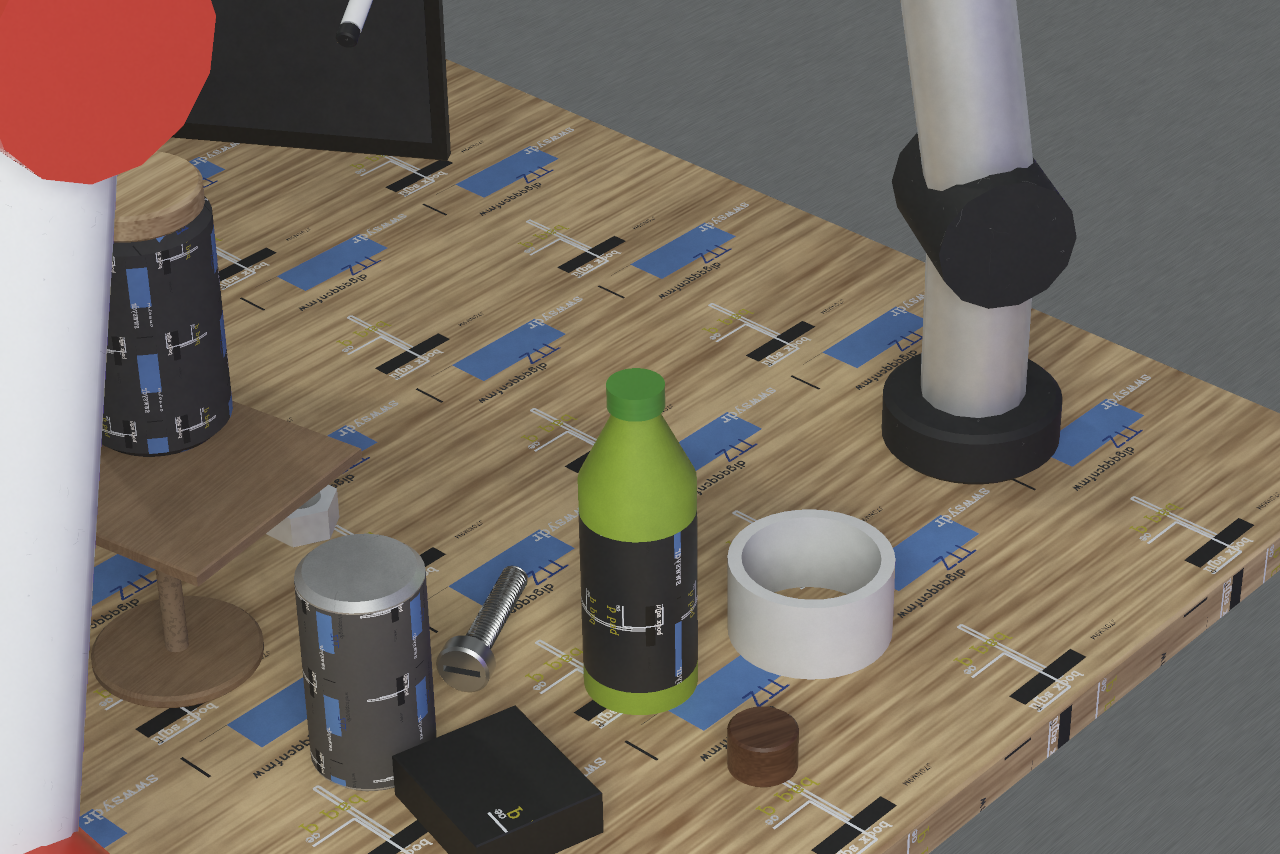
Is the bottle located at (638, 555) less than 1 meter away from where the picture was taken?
no
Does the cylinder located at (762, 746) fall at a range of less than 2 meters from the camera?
yes
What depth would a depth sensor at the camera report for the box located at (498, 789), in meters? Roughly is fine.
1.5 meters
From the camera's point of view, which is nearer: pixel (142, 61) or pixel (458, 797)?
pixel (142, 61)
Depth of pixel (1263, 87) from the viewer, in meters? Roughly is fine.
3.9 meters
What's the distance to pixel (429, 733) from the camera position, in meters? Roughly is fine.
1.6 meters
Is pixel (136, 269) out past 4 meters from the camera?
no
